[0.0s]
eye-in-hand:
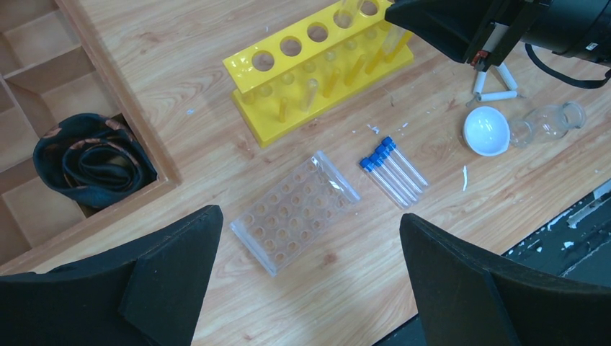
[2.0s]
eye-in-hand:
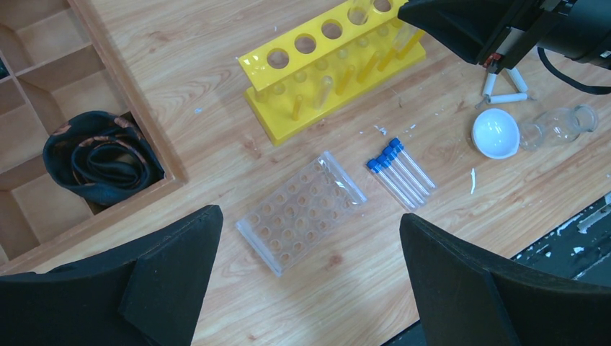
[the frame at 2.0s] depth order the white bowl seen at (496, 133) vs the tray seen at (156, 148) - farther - the white bowl
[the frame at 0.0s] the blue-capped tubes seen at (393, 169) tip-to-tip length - 9 centimeters
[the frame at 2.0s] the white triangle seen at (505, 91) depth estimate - 43 centimeters
